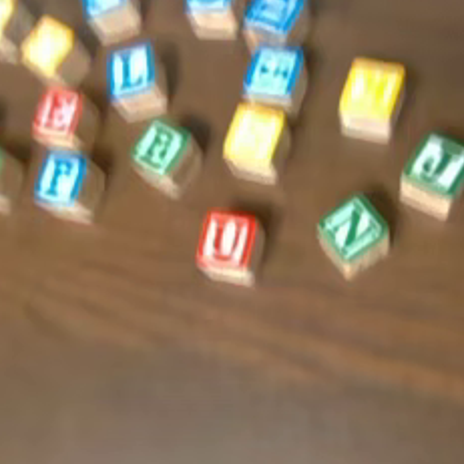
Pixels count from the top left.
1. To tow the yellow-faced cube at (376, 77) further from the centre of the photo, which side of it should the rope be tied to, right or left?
right
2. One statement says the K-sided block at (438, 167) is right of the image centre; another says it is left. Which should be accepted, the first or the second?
the first
